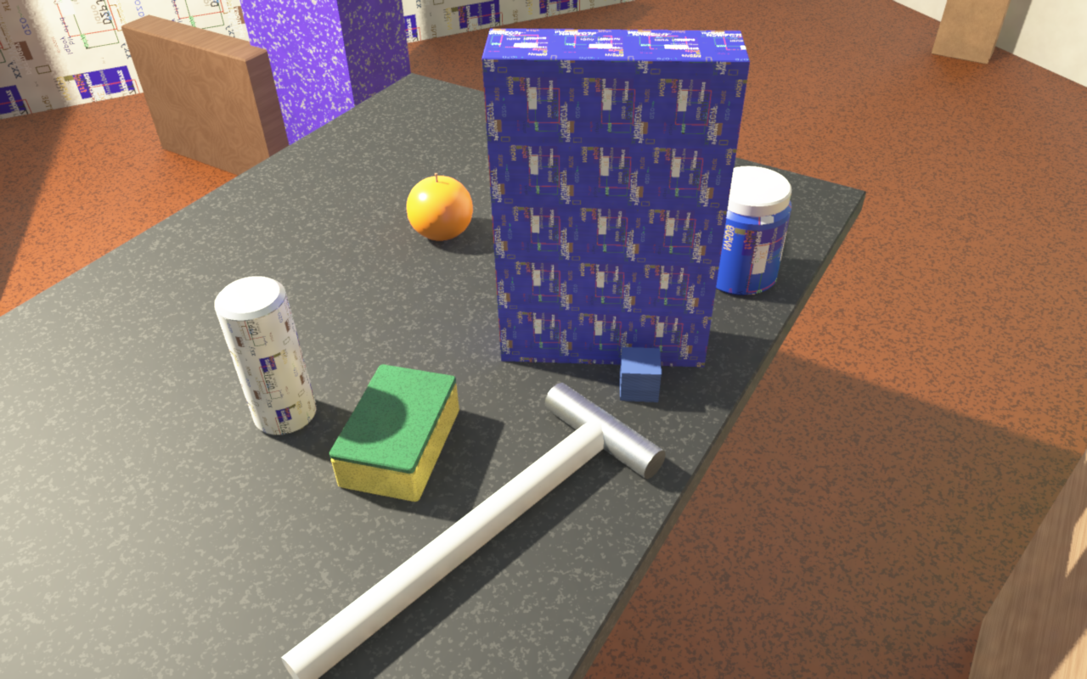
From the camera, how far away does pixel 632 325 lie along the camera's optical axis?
75.0cm

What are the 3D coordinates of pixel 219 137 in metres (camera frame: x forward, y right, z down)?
(2.318, -0.883, -0.552)

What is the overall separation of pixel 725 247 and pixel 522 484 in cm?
32.8

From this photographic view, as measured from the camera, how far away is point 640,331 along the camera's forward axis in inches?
29.69

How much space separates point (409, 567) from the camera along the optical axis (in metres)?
0.592

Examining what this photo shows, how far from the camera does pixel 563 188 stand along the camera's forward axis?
66.3cm

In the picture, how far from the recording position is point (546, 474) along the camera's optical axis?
65.6 cm

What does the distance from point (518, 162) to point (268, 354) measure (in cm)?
24.4

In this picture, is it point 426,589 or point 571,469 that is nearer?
point 426,589

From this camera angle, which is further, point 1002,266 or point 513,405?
point 1002,266

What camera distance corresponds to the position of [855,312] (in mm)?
1891

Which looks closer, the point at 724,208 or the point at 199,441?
the point at 724,208

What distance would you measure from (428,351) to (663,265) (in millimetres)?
240

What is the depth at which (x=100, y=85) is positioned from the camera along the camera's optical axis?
2733mm

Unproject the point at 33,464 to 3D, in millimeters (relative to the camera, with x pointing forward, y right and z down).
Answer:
(701, -420, 103)

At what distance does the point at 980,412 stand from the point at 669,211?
49.66 inches

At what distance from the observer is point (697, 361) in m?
0.774

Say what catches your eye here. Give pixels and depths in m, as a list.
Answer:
- cube [640, 374]: 0.725 m
- sponge [396, 433]: 0.668 m
